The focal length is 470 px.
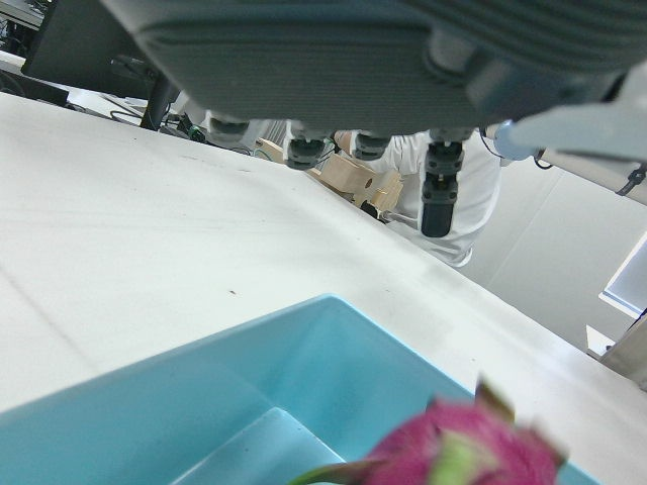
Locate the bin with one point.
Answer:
(203, 405)

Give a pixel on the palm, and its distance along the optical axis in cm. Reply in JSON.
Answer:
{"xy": [354, 61], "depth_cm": 8.3}

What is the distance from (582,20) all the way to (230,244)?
0.579 metres

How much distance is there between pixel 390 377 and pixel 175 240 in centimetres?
33.0

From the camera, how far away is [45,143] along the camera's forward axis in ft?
2.007

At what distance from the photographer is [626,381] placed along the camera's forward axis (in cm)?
111.2

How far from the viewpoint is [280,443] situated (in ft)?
1.006

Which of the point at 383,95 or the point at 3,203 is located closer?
the point at 383,95

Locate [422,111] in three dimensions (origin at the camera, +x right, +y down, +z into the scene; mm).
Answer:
(20, -26, 95)

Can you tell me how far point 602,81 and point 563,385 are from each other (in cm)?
85.2

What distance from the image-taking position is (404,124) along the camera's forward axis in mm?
100

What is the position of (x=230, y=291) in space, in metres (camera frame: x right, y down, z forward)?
(-0.101, 0.055, 0.502)

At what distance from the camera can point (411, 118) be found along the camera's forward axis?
0.320 ft

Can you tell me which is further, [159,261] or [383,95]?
[159,261]

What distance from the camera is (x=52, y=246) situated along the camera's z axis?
16.14 inches

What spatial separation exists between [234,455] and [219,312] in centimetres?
18.7

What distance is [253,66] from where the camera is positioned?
85 mm

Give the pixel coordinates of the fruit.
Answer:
(455, 449)

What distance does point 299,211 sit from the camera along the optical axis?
38.80 inches

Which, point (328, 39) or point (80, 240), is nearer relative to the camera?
point (328, 39)
